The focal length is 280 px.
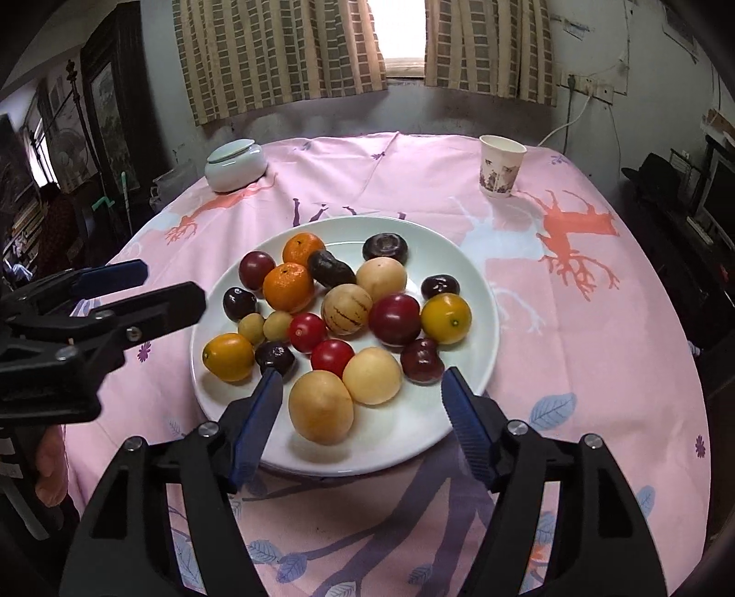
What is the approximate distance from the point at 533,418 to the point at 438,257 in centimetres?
16.7

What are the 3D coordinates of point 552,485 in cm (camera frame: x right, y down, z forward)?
(12.8, 12.6, 12.9)

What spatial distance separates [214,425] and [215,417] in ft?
0.366

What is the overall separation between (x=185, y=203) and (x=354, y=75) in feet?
2.368

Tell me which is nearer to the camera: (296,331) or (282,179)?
(296,331)

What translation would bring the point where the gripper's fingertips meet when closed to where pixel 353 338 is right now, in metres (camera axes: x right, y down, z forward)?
(-0.010, -0.005, 0.101)

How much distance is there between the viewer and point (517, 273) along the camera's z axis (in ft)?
0.853

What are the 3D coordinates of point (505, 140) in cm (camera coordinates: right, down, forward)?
(21.8, -24.7, 34.6)

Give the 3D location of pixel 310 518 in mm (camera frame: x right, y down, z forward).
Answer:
(-35, 142, 142)

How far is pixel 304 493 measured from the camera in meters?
0.155

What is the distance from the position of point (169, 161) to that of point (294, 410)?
1.820m

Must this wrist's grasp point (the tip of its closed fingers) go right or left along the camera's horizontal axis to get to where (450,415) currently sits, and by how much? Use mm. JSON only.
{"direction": "right", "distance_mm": 35}

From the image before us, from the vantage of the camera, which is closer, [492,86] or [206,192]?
[206,192]

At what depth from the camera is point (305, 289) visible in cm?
23.9

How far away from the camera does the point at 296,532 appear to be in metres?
0.134

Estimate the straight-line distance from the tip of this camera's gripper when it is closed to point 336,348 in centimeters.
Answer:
6.8

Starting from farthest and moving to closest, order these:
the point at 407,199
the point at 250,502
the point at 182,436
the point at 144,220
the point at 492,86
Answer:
the point at 144,220
the point at 492,86
the point at 407,199
the point at 182,436
the point at 250,502

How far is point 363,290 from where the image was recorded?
22.1 cm

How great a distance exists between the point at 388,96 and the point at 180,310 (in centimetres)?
112.2

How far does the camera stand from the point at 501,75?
0.582m

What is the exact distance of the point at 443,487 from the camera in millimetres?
149

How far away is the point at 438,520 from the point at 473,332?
139 millimetres

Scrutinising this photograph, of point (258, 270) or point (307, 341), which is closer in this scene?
point (307, 341)

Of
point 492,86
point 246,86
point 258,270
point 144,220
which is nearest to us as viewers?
point 258,270

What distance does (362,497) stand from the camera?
0.151 m

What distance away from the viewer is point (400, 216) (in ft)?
1.143

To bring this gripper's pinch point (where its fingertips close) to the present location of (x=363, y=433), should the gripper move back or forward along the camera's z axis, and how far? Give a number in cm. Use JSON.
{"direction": "forward", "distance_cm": 4.6}
